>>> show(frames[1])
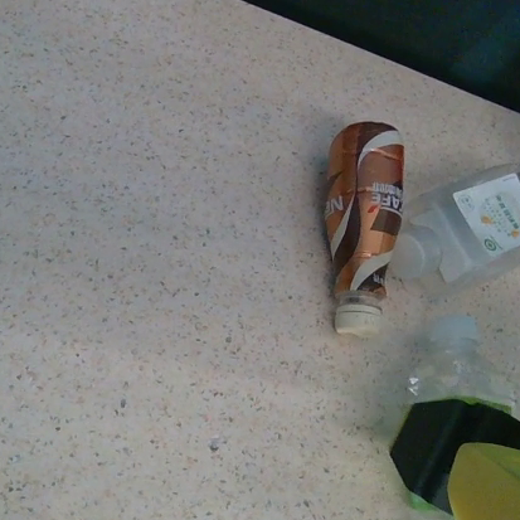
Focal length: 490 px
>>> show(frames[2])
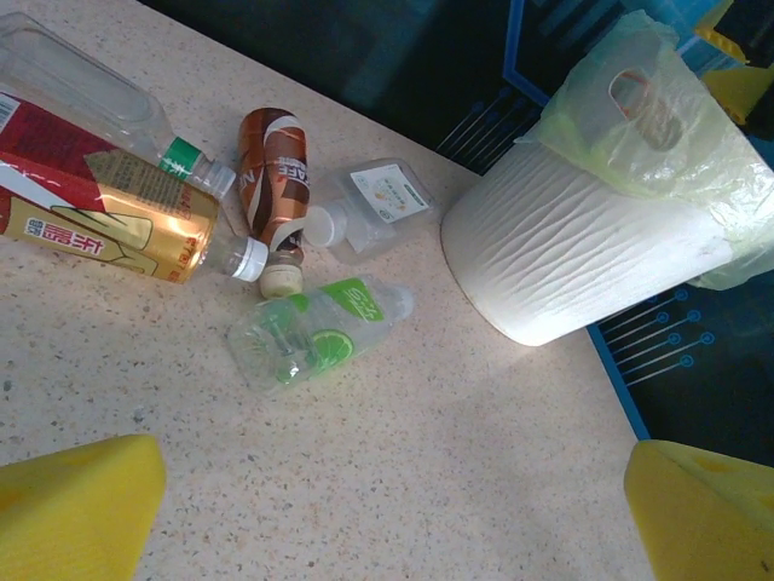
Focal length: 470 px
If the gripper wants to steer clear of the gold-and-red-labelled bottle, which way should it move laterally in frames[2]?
Right.

